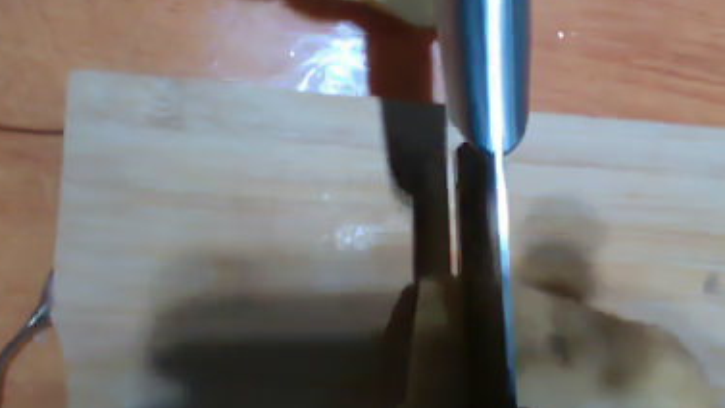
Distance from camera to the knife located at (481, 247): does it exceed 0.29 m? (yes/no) No
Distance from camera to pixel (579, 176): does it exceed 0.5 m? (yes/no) No
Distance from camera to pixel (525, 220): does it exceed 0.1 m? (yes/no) Yes
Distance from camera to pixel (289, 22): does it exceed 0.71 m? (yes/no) No
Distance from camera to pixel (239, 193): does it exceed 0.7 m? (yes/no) No
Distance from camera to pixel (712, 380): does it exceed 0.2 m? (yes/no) Yes
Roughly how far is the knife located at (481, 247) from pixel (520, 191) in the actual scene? About 0.101 m apart.
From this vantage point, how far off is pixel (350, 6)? 0.293 m or so.
